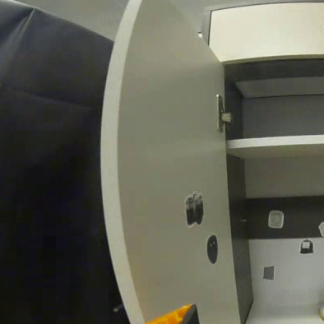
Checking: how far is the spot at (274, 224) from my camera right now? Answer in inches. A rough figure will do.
24 in
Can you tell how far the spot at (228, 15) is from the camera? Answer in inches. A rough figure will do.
17 in
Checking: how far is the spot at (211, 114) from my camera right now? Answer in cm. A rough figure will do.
34 cm
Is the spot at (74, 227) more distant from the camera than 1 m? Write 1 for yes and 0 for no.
0
